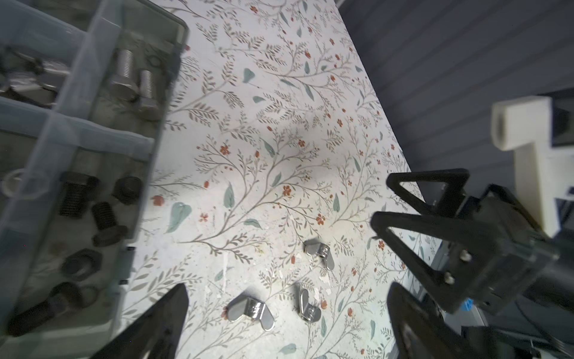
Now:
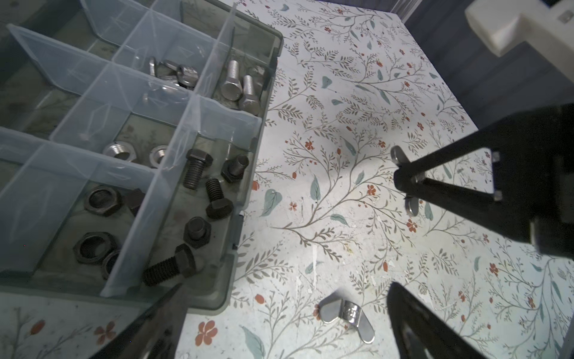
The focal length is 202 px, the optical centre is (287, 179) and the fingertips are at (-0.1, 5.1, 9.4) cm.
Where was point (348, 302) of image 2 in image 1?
[253, 300]
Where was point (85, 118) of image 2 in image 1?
out of view
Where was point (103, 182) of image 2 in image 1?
out of view
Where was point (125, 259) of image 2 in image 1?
out of view
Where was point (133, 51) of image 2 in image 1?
out of view
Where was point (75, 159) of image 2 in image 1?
out of view
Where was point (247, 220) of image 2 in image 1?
[149, 241]
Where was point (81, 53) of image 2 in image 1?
out of view
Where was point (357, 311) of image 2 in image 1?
[260, 307]
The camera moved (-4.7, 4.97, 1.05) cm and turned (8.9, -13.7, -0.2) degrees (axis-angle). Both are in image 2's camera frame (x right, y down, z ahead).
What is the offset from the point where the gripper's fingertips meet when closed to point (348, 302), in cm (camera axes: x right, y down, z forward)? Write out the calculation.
In image 1: (253, 300)
Lens distortion: small
Without the rotation = (253, 300) rotated by (-8.9, 13.7, 0.2) degrees = (300, 345)
Disparity in x = 300 - 348 = -48 px
Pixels from centre = 300 - 287 = 13 px
Depth = (focal length * move right - pixels from centre * move ahead) / disparity = (202 * (-4.7) - 13 * 1.05) / (-48) = (-949.4 - 13.65) / (-48) = -963.05 / (-48) = 20.1 cm
Right of the camera ~ 6.1 cm
Down from the camera ~ 11.5 cm
From the fingertips = (right, down, depth) - fingertips = (6.1, 11.5, 20.1) - (-0.1, 5.1, 9.4) = (6.2, 6.4, 10.7) cm
Between the fingers? no
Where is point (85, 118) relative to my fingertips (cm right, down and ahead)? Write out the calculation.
In image 1: out of view, so can't triangulate
Estimated depth ~ 14.6 cm
Right of the camera ~ -14.7 cm
Down from the camera ~ -4.1 cm
From the fingertips = (right, down, depth) - fingertips = (-14.7, -4.1, 14.6) - (-0.1, 5.1, 9.4) = (-14.6, -9.2, 5.2) cm
Between the fingers? no
